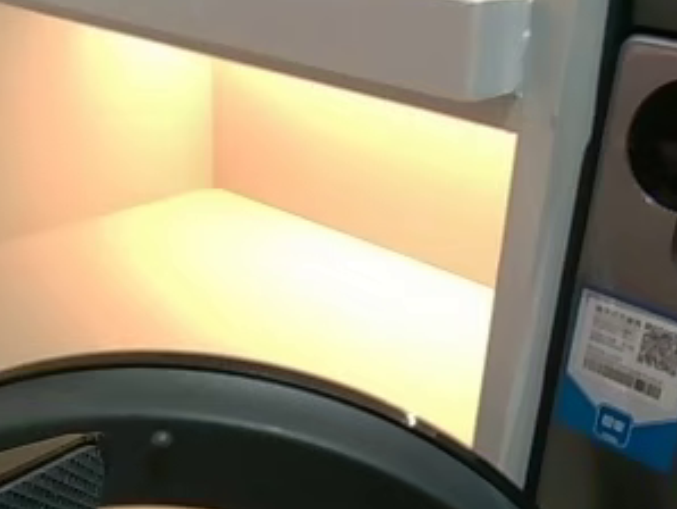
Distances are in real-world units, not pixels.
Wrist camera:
spatial distance pixel 594,489 to pixel 614,182 = 6 in
farther item, pixel 623,278 vs pixel 80,491 = pixel 623,278
est. distance pixel 371,32 to pixel 80,491 = 11 in
range to pixel 594,489 = 16 in
lens-to-pixel 71,503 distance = 4 in
pixel 71,503 → pixel 255,473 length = 10 in
depth of pixel 614,182 = 14 in
